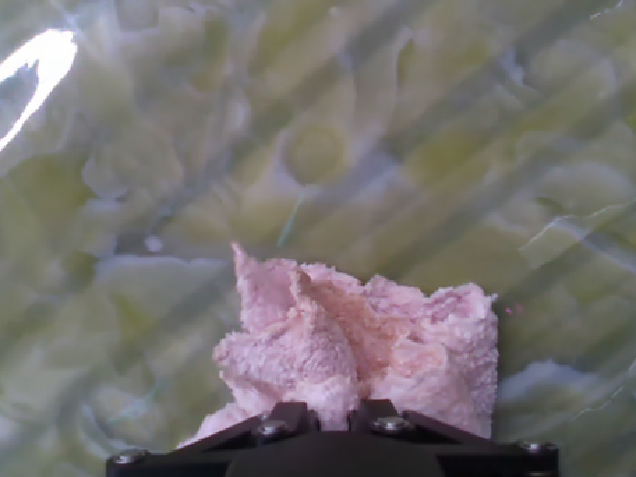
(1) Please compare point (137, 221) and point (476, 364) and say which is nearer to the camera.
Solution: point (476, 364)
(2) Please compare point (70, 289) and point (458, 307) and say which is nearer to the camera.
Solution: point (458, 307)
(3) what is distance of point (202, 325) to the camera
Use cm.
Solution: 27.6
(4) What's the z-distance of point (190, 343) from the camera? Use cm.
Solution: 27.8
